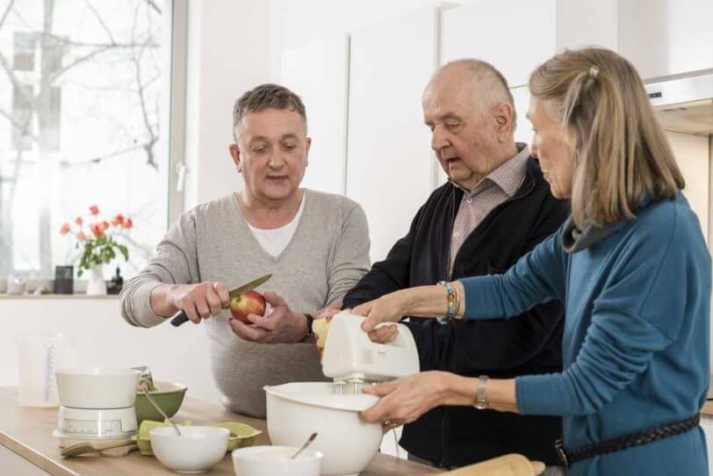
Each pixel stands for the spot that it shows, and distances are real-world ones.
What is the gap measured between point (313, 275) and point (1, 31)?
11.8 feet

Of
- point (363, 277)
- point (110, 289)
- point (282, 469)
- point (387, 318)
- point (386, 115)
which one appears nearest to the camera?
point (282, 469)

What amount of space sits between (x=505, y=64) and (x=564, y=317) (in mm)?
1311

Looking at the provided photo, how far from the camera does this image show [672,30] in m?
2.98

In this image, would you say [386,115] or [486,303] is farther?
[386,115]

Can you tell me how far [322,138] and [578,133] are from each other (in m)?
2.67

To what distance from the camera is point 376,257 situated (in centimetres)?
383

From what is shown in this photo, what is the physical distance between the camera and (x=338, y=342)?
1.71 metres

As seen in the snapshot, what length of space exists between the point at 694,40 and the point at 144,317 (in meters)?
1.72

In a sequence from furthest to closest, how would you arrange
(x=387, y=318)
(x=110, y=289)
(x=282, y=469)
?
(x=110, y=289) > (x=387, y=318) > (x=282, y=469)

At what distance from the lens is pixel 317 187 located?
4.26 m

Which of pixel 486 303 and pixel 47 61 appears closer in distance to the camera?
pixel 486 303

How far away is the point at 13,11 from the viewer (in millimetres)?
5404

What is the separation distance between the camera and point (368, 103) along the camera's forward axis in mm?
3861

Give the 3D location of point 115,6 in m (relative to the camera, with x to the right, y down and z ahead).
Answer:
(-1.32, -1.27, 5.66)

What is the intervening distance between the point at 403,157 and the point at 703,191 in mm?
1020

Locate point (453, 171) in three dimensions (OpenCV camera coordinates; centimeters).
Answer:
(21, -14, 219)

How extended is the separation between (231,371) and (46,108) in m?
3.52

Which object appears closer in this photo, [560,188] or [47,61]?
[560,188]

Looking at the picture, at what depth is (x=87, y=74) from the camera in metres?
5.57

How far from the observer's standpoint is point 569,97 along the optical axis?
1587 millimetres

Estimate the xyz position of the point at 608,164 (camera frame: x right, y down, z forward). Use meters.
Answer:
(0.38, -0.11, 1.54)

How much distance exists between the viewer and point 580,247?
1.61 meters
